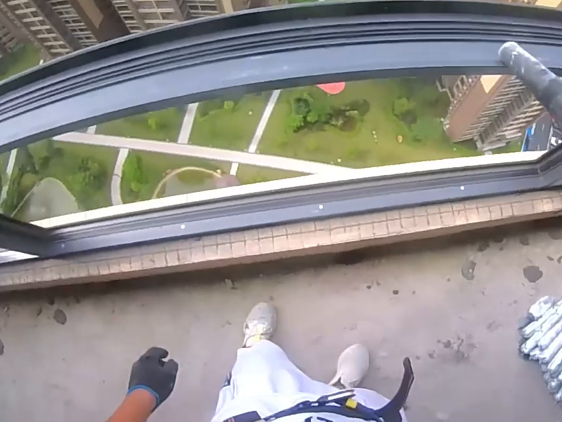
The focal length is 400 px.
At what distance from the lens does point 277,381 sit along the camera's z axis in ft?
2.131

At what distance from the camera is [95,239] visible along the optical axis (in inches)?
52.43

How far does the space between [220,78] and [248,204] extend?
80.7 centimetres

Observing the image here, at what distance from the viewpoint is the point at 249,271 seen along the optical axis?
1489 mm

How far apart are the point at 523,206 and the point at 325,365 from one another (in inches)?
37.13

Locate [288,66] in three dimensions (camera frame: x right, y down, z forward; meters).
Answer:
(0.005, -0.175, 0.468)

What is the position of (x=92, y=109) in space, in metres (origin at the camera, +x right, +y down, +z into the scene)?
(-0.285, -0.147, 0.536)

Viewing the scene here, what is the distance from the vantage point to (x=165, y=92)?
49.7 cm

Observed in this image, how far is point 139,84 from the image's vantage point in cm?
50.7

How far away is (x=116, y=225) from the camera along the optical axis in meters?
1.278

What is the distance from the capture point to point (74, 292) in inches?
61.18

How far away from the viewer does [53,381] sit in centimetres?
145.5

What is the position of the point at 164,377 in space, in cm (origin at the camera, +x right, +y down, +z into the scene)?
(-21.0, 27.9, 62.9)

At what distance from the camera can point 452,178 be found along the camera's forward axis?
1239 millimetres
